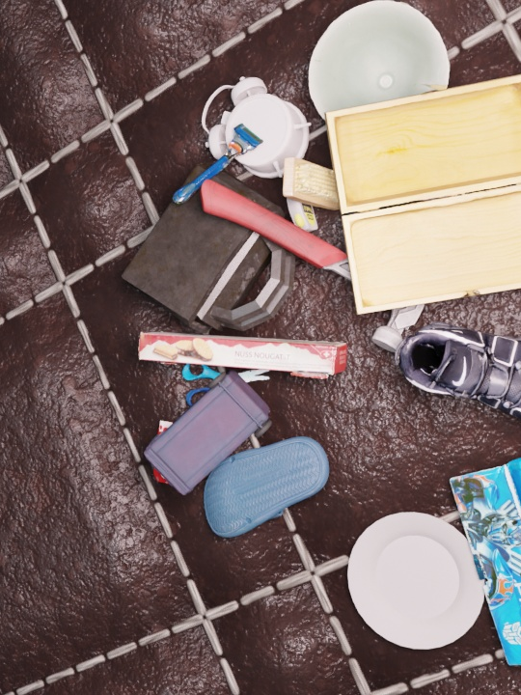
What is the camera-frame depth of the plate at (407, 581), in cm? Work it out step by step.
Edges: (415, 512), (416, 650)
Actual span across the view ≈ 17.7 cm
Span in pixels = sqrt((416 - 415)^2 + (650 - 512)^2) = 138 px
Focal length ≈ 890 px
Depth = focal length * actual span / span in pixels = 890 * 17.7 / 138 = 114.2 cm
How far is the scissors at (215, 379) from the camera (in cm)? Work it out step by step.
Edges: (187, 391), (269, 378)
Actual span across the view ≈ 11.6 cm
Span in pixels = sqrt((269 - 187)^2 + (391 - 378)^2) = 83 px
Depth = focal length * actual span / span in pixels = 890 * 11.6 / 83 = 124.4 cm
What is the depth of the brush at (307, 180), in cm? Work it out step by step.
Edges: (282, 177), (338, 194)
Actual span across the view ≈ 7.4 cm
Span in pixels = sqrt((338 - 282)^2 + (194 - 177)^2) = 59 px
Depth = focal length * actual span / span in pixels = 890 * 7.4 / 59 = 111.6 cm
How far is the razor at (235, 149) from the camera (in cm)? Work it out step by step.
Edges: (172, 201), (257, 135)
Actual span across the view ≈ 14.0 cm
Span in pixels = sqrt((257 - 172)^2 + (201 - 135)^2) = 108 px
Depth = focal length * actual span / span in pixels = 890 * 14.0 / 108 = 115.4 cm
